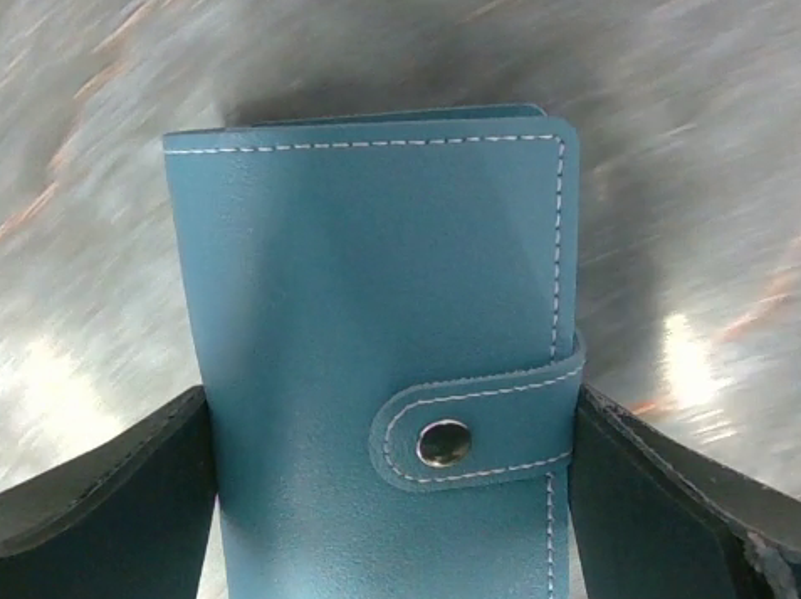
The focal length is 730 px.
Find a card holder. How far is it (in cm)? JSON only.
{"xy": [373, 227], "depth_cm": 11.8}
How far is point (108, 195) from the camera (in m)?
0.154
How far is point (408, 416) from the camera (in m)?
0.124
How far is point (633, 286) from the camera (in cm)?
14.3
